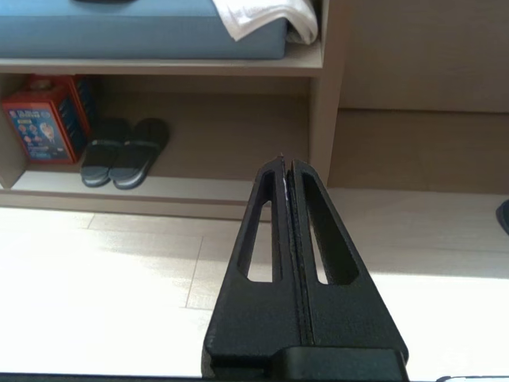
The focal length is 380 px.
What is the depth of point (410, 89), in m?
1.24
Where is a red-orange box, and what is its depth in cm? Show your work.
Position in the image: (41, 110)
Endpoints: (30, 89), (67, 162)
Span in pixels = √((67 - 30)² + (162 - 89)²) = 82 px
Actual span ≈ 20.6 cm
Depth = focal length · actual span / span in pixels = 380 · 20.6 / 82 = 95.5 cm
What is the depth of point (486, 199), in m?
1.00
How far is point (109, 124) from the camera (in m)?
1.12
